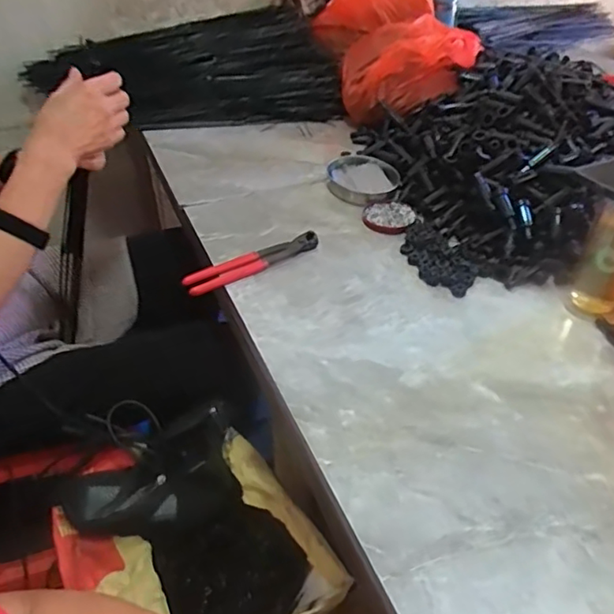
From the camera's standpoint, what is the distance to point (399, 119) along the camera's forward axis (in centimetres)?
107.4

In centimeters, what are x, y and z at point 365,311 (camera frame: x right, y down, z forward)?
(7.4, 0.5, 74.1)

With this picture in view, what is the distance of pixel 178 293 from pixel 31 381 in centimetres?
32.0

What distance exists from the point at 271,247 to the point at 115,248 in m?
0.360

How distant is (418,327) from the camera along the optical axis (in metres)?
0.718

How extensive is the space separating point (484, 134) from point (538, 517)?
623mm

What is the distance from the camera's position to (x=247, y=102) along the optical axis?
1169 mm

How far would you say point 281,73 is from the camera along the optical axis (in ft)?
4.135

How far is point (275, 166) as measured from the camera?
1.038 meters

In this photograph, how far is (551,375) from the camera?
0.658 meters

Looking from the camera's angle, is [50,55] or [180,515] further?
[50,55]

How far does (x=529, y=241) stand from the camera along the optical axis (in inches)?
31.88

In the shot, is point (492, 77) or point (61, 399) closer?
point (61, 399)

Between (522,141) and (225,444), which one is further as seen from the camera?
(522,141)

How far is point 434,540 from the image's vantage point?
1.649ft

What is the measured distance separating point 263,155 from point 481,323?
54.2 centimetres

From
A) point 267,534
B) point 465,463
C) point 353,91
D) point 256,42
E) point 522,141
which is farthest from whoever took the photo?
point 256,42

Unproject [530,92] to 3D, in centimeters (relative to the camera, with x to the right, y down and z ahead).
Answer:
(38.7, -37.1, 101.4)

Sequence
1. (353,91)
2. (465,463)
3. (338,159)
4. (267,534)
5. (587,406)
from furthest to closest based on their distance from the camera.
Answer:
(353,91), (338,159), (267,534), (587,406), (465,463)

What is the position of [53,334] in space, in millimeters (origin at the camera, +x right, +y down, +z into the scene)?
(-415, 45, 958)

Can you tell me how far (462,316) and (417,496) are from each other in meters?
0.276

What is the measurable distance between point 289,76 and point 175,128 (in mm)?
269

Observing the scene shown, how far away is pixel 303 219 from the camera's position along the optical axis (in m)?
0.909
